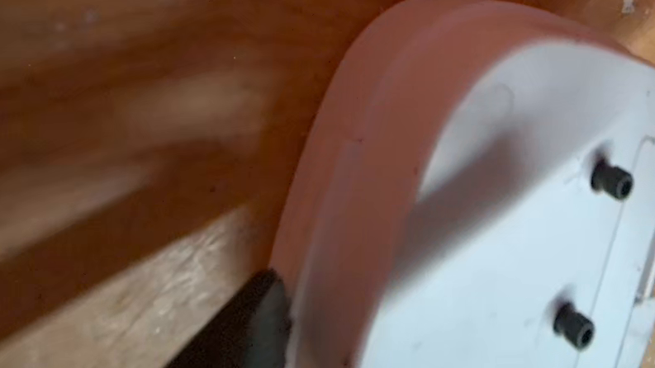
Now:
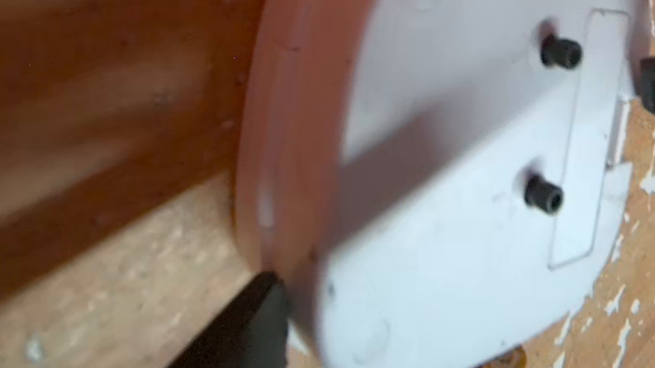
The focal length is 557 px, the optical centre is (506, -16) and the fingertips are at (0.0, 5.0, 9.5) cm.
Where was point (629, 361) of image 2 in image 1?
out of view
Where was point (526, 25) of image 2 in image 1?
[580, 147]
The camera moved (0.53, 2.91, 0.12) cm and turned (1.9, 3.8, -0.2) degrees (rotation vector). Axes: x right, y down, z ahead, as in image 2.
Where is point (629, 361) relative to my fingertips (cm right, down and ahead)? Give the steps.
In image 1: out of view, so can't triangulate
Depth ≈ 24.1 cm
Right of the camera ≈ 5.3 cm
Down from the camera ≈ 15.3 cm
From the fingertips = (right, down, depth) - fingertips = (5.3, 15.3, 24.1) - (0.0, 5.0, 9.5) = (5.3, 10.3, 14.6) cm
If I closed now, would that point be between the fingertips? no
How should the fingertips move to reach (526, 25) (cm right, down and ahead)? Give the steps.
In image 1: (580, 147)
Lens distortion: small
Without the rotation = (580, 147) rotated by (-1.9, -3.8, 0.2) degrees = (543, 166)
Disparity in y = 166 - 25 = 141 px
Pixels from centre = 166 - (-16) = 182 px
Depth = (focal length · move down - pixels from centre · move ahead) / disparity = (557 · 2.91 - 182 · 0.12) / 141 = (1620.87 - 21.84) / 141 = 1599.03 / 141 = 11.3 cm
Right of the camera = (x - centre x) · depth / focal length = (526 - 506) · 11.3 / 557 = 0.4 cm
Down from the camera = (y - centre y) · depth / focal length = (25 - (-16)) · 11.3 / 557 = 0.8 cm
From the fingertips = (right, down, depth) - fingertips = (0.4, 0.8, 11.3) - (0.0, 5.0, 9.5) = (0.4, -4.2, 1.8) cm
If I closed now, would that point be between the fingertips? no
